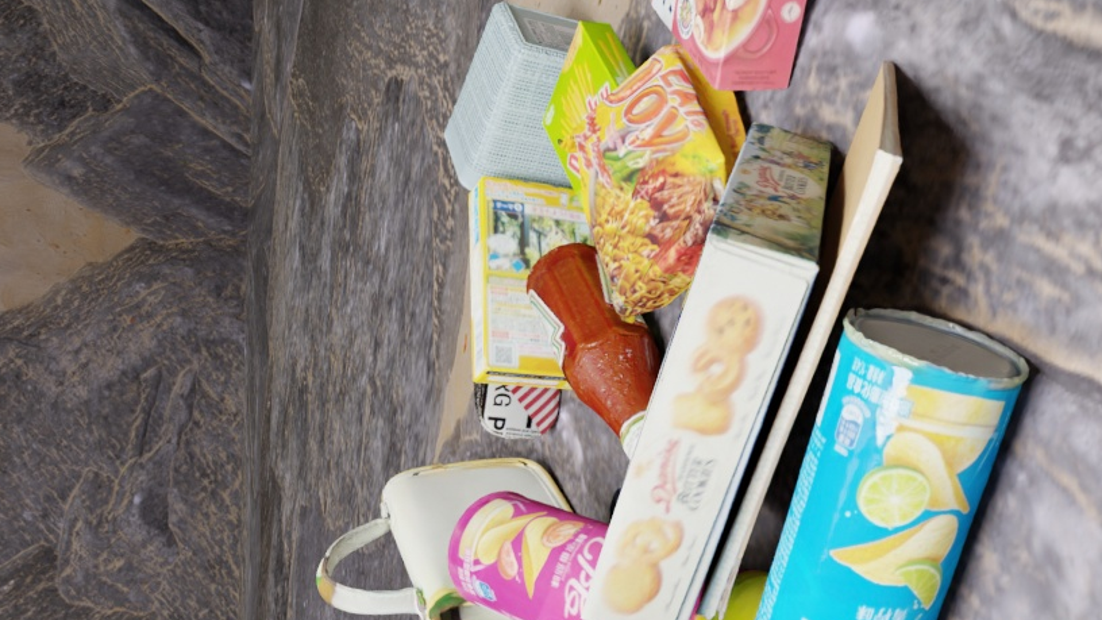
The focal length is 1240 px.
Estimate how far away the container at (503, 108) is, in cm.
87.6
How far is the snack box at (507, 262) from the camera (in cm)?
83.7
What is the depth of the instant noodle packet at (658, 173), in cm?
67.3
